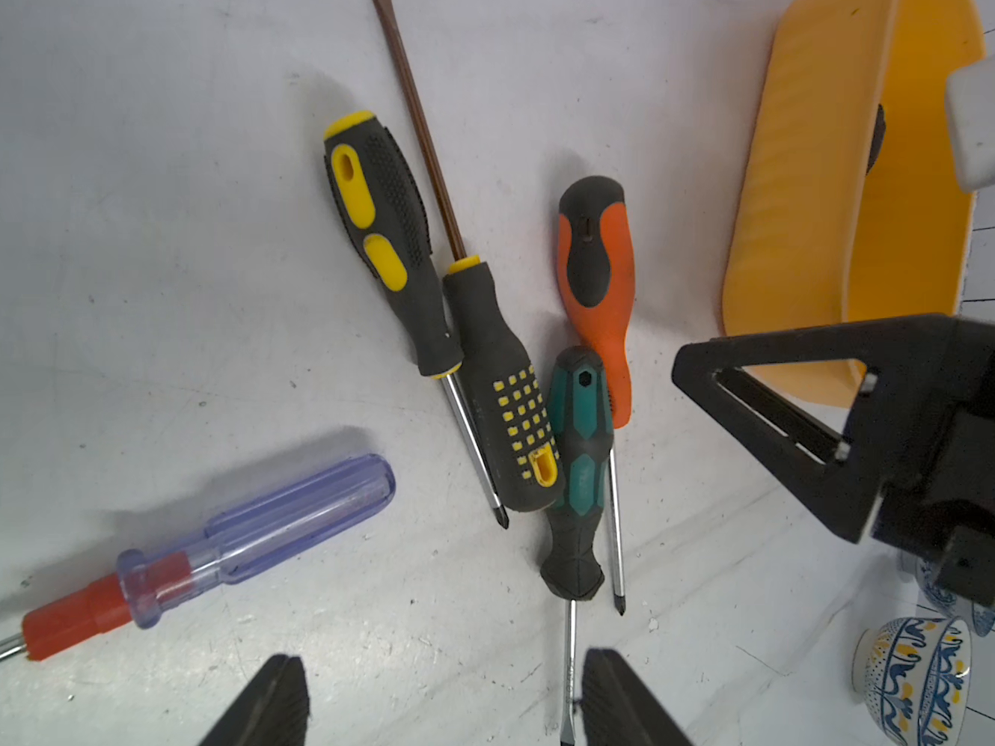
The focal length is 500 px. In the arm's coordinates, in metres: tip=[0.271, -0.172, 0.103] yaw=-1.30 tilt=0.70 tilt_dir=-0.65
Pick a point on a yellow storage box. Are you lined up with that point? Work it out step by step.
Yellow storage box: at (832, 239)
Spot straight below the gripper: (295, 546)
Offset right in the picture: about 0.245 m
Offset up in the picture: about 0.104 m
Picture right, in the arm's axes = (cos(yaw), sin(yaw)) = (cos(-1.30), sin(-1.30)) = (0.267, -0.964)
Picture up, in the arm's axes = (-sin(yaw), cos(yaw)) = (0.964, 0.267)
Move = offset right * picture right + offset up * picture up = 0.245 * (0.267, -0.964) + 0.104 * (0.964, 0.267) = (0.166, -0.208) m
New position = tip + move = (0.271, -0.172) + (0.166, -0.208) = (0.437, -0.380) m
Distance to move = sqrt(0.166^2 + (-0.208)^2) = 0.266 m
Lined up (within 0.02 m)? 0.266 >= 0.02, so no
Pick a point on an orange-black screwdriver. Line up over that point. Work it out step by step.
Orange-black screwdriver: at (592, 257)
Spot straight below the gripper: (295, 546)
Offset right in the picture: about 0.120 m
Offset up in the picture: about 0.090 m
Picture right, in the arm's axes = (cos(yaw), sin(yaw)) = (cos(-1.30), sin(-1.30)) = (0.267, -0.964)
Picture up, in the arm's axes = (-sin(yaw), cos(yaw)) = (0.964, 0.267)
Move = offset right * picture right + offset up * picture up = 0.120 * (0.267, -0.964) + 0.090 * (0.964, 0.267) = (0.119, -0.092) m
New position = tip + move = (0.271, -0.172) + (0.119, -0.092) = (0.390, -0.264) m
Distance to move = sqrt(0.119^2 + (-0.092)^2) = 0.150 m
Lined up before the move (within 0.02 m)? 0.150 >= 0.02, so no
